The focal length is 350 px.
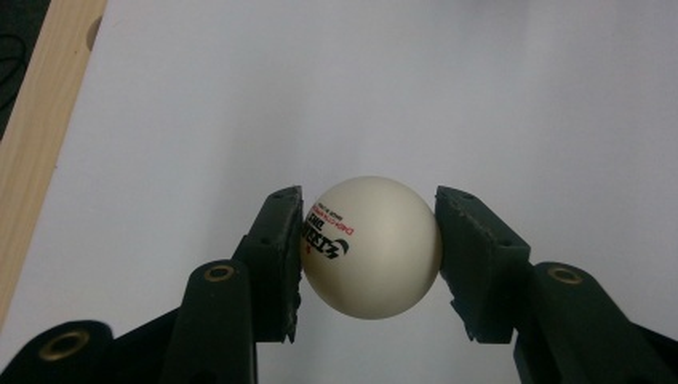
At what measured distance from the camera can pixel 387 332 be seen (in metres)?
0.243

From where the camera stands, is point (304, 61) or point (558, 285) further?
point (304, 61)

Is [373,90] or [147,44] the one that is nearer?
[373,90]

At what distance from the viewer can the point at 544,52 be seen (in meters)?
0.265

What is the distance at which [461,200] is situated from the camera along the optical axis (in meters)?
0.083

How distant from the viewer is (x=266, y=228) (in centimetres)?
7.4

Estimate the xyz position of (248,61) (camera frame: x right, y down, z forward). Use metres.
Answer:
(-0.079, -0.115, 0.306)

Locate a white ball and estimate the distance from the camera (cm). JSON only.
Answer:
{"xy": [370, 245], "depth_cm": 7.5}

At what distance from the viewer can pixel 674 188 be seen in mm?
232

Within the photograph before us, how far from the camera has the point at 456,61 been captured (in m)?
0.275

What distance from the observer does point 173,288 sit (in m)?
0.276

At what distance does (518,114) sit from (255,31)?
0.767ft

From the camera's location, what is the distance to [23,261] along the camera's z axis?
313 millimetres

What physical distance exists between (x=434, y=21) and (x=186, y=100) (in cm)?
22.4

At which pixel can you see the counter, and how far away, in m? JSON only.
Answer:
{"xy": [480, 96], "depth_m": 0.266}

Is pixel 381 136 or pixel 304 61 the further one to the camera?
pixel 304 61

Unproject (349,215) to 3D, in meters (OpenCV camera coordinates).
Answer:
(0.003, 0.005, 0.079)

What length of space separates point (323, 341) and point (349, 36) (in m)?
0.246

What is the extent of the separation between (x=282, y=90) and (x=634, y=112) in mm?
265
